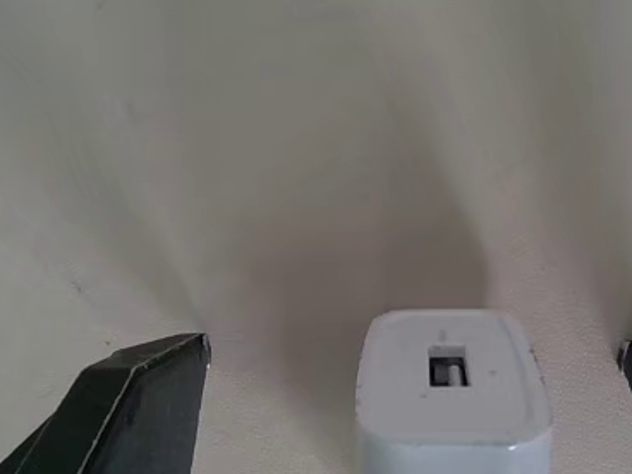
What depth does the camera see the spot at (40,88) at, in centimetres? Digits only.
10.4

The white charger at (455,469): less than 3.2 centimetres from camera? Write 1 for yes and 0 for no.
0

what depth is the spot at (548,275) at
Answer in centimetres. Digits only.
10.1

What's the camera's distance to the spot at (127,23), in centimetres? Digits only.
10.1

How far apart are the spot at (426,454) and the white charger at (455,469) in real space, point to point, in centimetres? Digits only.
0.4

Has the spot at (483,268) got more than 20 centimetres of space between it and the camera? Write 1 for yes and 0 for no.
0

